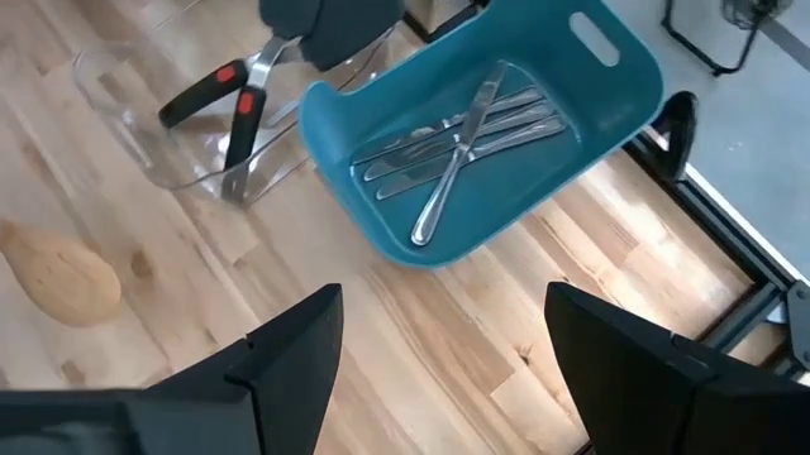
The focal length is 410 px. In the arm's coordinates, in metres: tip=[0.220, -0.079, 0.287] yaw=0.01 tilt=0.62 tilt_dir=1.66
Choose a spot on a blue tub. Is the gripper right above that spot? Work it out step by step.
Blue tub: at (606, 114)
Spot straight below the gripper: (443, 324)
Error right in the image ~ 0.163 m
Error up in the image ~ 0.197 m
Image right, in the arm's axes = (cos(yaw), sin(yaw)) = (cos(0.01), sin(0.01)) = (1.000, 0.010)
Image up, in the arm's axes = (-sin(yaw), cos(yaw)) = (-0.010, 1.000)
Move = error right * image right + error up * image up = 0.163 * (1.000, 0.010) + 0.197 * (-0.010, 1.000) = (0.161, 0.199) m
Target = tip + move = (0.220, -0.079) + (0.161, 0.199) = (0.381, 0.120) m
Length of the move = sqrt(0.161**2 + 0.199**2) = 0.256 m
Lined up (within 0.02 m)? 0.256 >= 0.02, so no
